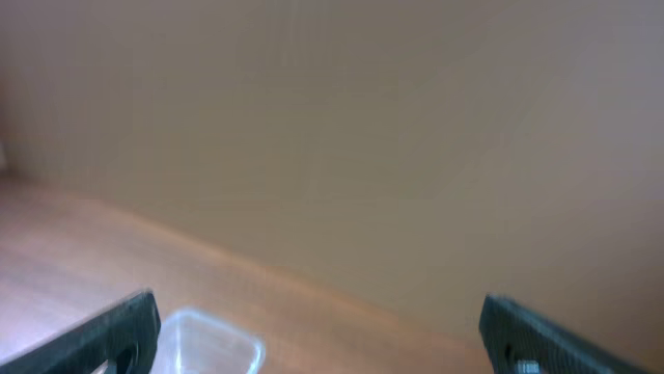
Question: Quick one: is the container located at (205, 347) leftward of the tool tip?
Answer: Yes

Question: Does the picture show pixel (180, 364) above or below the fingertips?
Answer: In the picture, pixel (180, 364) is below the fingertips.

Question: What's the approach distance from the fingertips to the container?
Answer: Around 22.6 centimeters forward.

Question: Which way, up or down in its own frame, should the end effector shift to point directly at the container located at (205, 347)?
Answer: It's down.

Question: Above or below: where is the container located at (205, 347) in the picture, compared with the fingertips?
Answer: The container located at (205, 347) appears below the fingertips in the picture.

